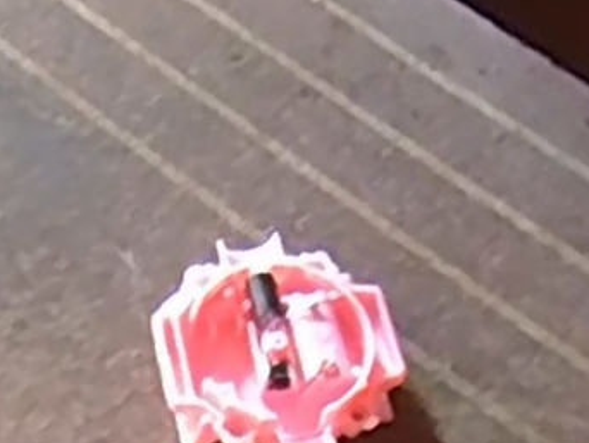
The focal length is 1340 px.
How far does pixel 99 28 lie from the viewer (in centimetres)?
36.2

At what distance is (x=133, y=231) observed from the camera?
1.061 feet

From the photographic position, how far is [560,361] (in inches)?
12.50

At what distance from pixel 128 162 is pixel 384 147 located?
6.7cm

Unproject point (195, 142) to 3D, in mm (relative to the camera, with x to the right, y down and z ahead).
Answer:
(-25, -20, 343)

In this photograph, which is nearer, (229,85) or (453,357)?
(453,357)

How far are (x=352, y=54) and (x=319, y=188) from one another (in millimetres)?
47

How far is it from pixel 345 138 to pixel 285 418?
3.56 inches

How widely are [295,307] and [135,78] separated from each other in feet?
0.290

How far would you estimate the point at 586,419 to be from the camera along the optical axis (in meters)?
0.307

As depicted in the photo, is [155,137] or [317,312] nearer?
[317,312]

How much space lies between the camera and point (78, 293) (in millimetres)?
311

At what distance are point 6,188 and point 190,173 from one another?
0.046 metres

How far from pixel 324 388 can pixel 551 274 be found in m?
0.074

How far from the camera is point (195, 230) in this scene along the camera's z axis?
32.7 centimetres

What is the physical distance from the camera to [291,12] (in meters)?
0.374

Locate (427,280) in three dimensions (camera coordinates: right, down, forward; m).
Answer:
(0.032, 0.014, 0.327)

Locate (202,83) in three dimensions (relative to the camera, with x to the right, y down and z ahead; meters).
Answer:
(-0.024, -0.036, 0.355)

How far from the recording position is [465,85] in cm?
36.7

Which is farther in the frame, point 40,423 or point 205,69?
point 205,69

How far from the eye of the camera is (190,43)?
1.192 feet
